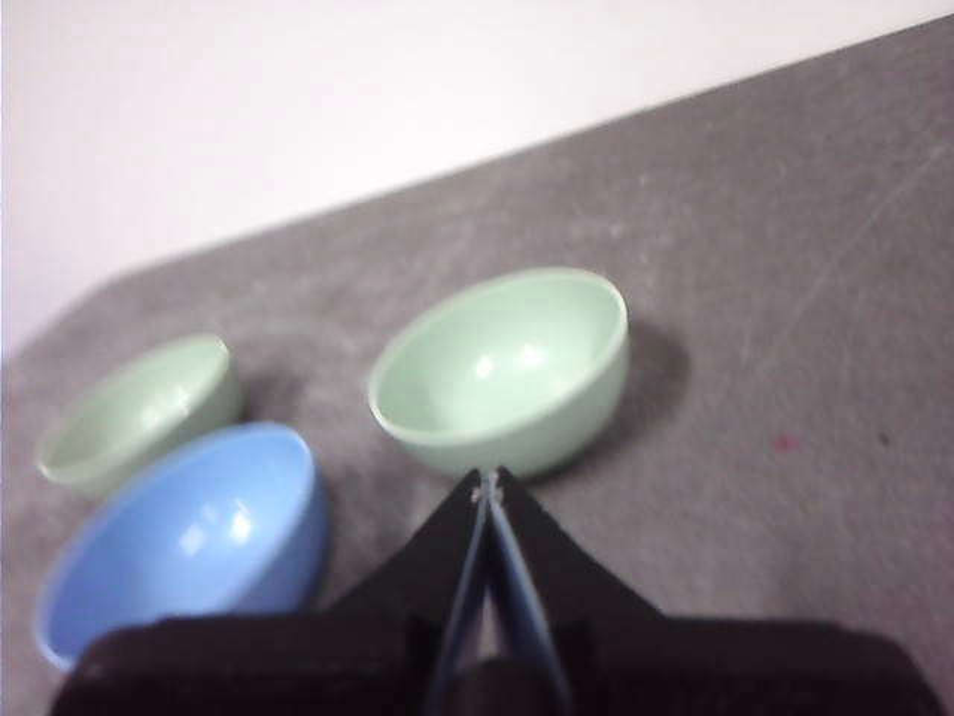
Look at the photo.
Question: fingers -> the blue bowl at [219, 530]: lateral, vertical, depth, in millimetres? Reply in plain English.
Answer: 151 mm to the left, 157 mm down and 205 mm forward, relative to the hand.

